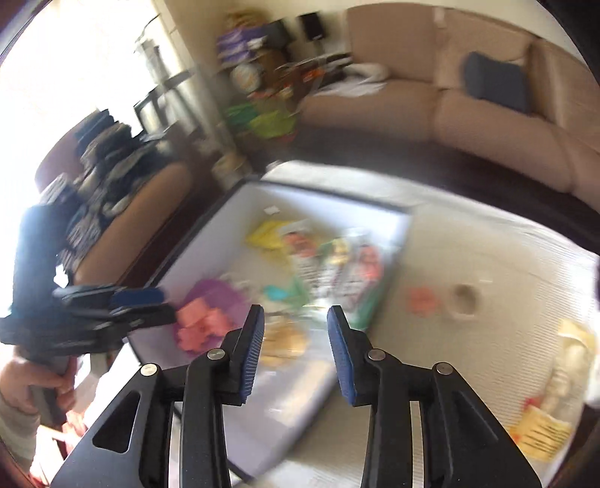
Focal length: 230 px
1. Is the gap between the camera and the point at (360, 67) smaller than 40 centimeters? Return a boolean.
False
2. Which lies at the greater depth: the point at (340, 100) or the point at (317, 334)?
The point at (340, 100)
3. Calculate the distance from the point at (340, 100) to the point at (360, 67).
31.4 centimeters
